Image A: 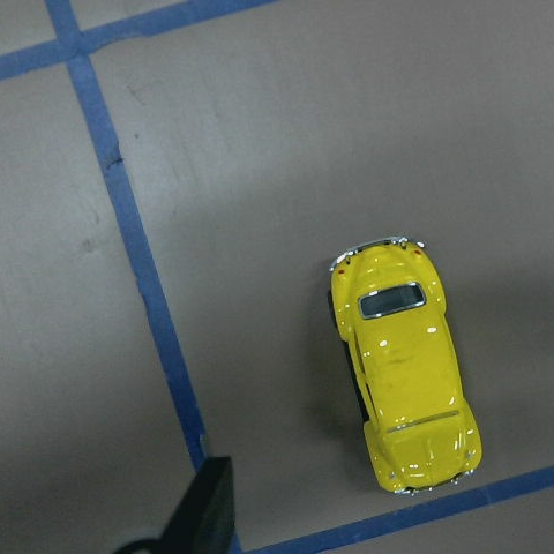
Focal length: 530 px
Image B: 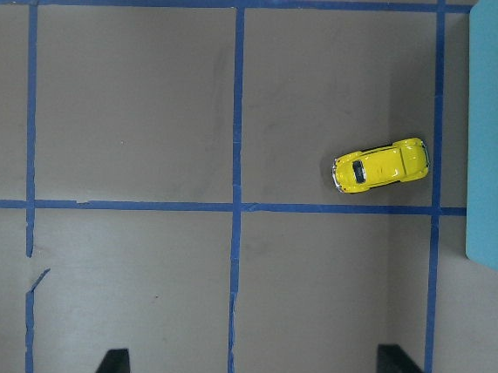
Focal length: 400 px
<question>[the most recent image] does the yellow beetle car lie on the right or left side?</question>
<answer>right</answer>
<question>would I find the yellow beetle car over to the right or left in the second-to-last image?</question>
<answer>right</answer>
